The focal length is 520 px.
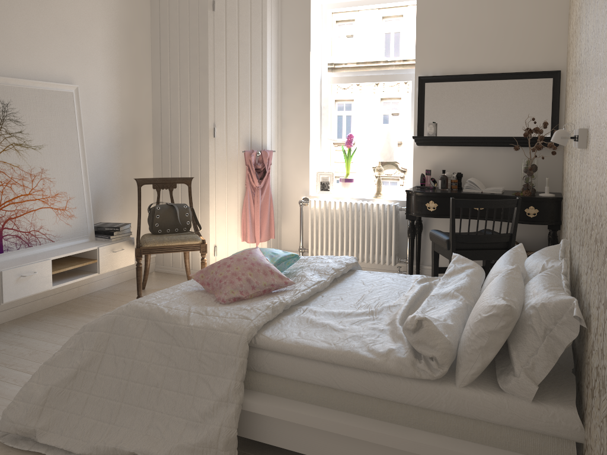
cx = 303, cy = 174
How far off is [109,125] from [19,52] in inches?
36.0

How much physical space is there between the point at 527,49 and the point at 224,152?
2559 mm

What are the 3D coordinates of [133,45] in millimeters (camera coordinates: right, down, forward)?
(-1449, -1102, 4447)

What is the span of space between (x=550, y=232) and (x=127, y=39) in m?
3.64

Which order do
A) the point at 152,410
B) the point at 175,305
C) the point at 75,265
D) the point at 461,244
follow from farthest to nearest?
the point at 75,265, the point at 461,244, the point at 175,305, the point at 152,410

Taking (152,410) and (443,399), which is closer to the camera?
(443,399)

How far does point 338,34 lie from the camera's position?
16.1ft

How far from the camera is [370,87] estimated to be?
4.77m

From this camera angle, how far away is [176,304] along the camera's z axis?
7.37 ft

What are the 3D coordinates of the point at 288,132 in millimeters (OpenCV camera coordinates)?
(-135, -395, 4861)

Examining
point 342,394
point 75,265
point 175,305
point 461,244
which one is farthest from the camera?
point 75,265

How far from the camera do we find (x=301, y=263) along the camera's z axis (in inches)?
116

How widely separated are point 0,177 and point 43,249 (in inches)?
22.2

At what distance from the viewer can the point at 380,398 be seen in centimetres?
179

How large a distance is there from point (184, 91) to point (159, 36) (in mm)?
557

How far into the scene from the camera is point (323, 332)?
2.01 meters

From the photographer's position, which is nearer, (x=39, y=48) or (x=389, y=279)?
(x=389, y=279)

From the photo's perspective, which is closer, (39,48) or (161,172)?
(39,48)

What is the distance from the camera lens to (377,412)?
1.77 m

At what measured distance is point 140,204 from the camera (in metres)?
4.18

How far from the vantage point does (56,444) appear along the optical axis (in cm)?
201

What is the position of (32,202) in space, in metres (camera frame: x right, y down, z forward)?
(-1.81, 0.18, 3.49)

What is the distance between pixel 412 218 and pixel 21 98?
2917 mm
